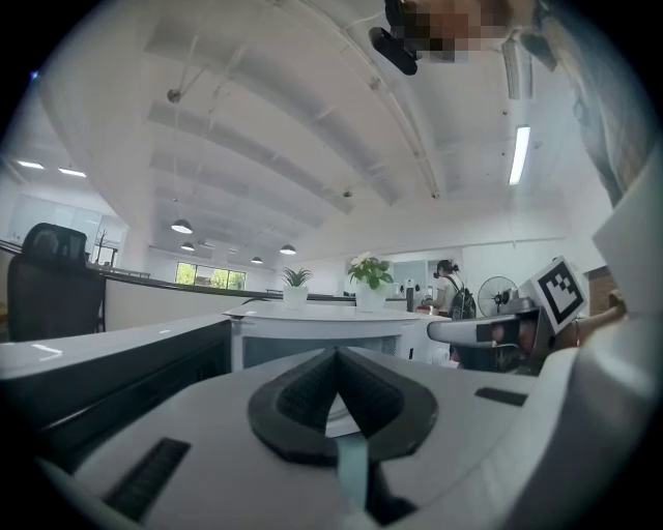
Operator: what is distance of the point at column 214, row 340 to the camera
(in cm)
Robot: Depth: 13.3 cm.
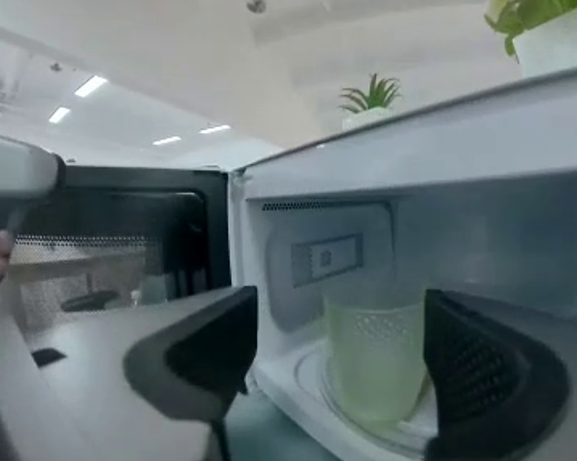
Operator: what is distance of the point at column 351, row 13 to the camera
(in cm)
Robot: Depth: 243.4 cm.
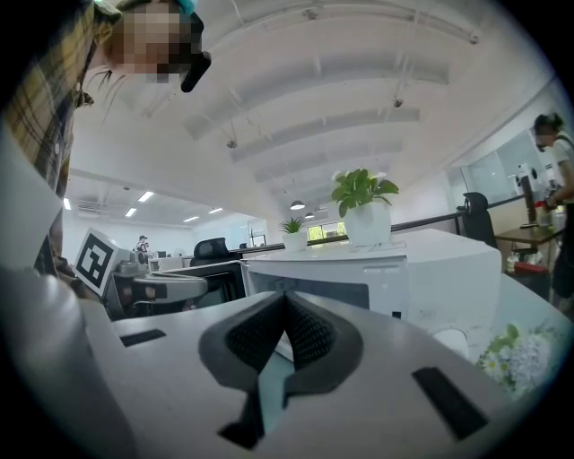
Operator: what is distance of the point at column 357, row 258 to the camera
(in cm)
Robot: Depth: 14.0 cm.
